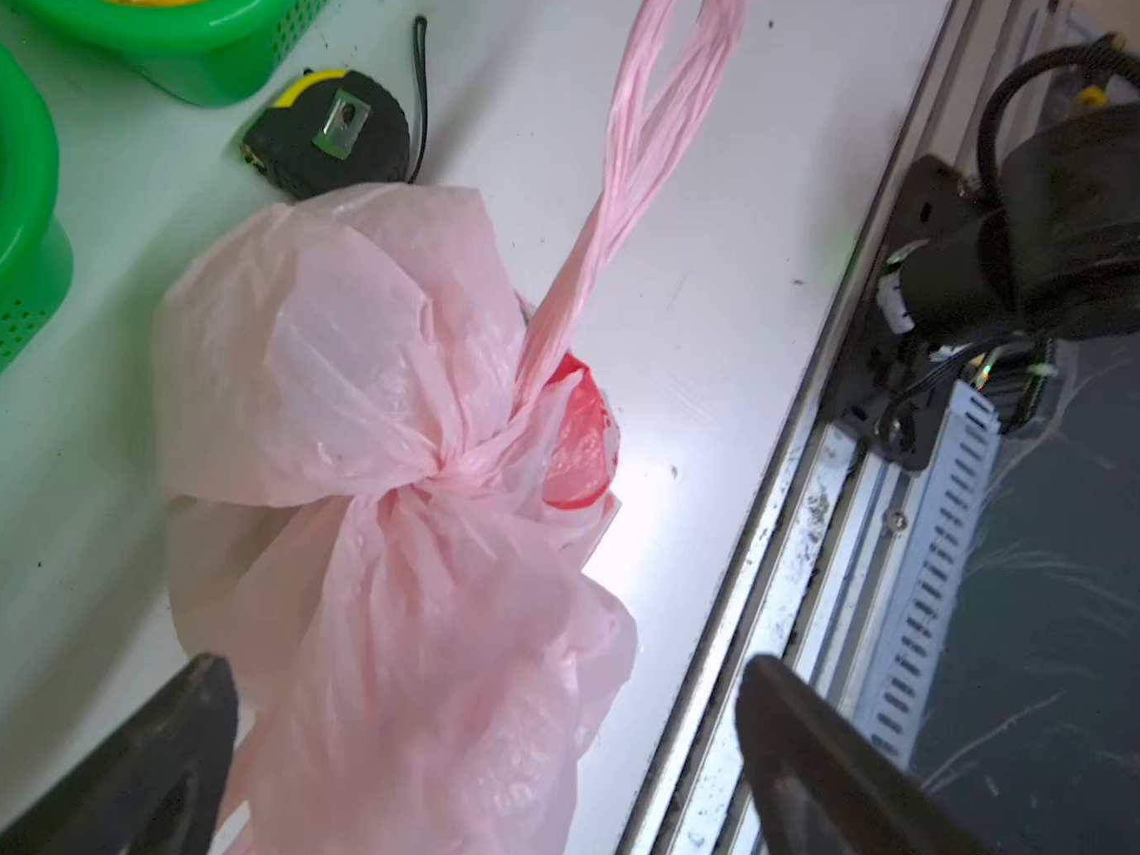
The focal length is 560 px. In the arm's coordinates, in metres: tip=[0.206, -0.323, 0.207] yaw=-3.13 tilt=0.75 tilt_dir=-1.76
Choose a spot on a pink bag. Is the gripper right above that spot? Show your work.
Pink bag: pixel (367, 356)
Where the gripper would land: (414, 589)
Error right in the image ≈ -0.023 m
Error up in the image ≈ 0.066 m
Image right, in the arm's axes = (cos(yaw), sin(yaw)) = (cos(-3.13), sin(-3.13)) = (-1.000, -0.012)
Image up, in the arm's axes = (-sin(yaw), cos(yaw)) = (0.012, -1.000)
Move = error right × image right + error up × image up = -0.023 × (-1.000, -0.012) + 0.066 × (0.012, -1.000) = (0.024, -0.066) m
New position = tip + move = (0.206, -0.323) + (0.024, -0.066) = (0.230, -0.389) m
Length of the move = √(0.024² + (-0.066)²) = 0.070 m
Lined up (within 0.02 m)? 0.070 ≥ 0.02, so no
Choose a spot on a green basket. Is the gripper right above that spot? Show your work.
Green basket: pixel (32, 218)
Where the gripper would land: (414, 589)
Error right in the image ≈ -0.138 m
Error up in the image ≈ 0.122 m
Image right, in the arm's axes = (cos(yaw), sin(yaw)) = (cos(-3.13), sin(-3.13)) = (-1.000, -0.012)
Image up, in the arm's axes = (-sin(yaw), cos(yaw)) = (0.012, -1.000)
Move = error right × image right + error up × image up = -0.138 × (-1.000, -0.012) + 0.122 × (0.012, -1.000) = (0.139, -0.120) m
New position = tip + move = (0.206, -0.323) + (0.139, -0.120) = (0.345, -0.443) m
Length of the move = √(0.139² + (-0.120)²) = 0.184 m
Lined up (within 0.02 m)? 0.184 ≥ 0.02, so no
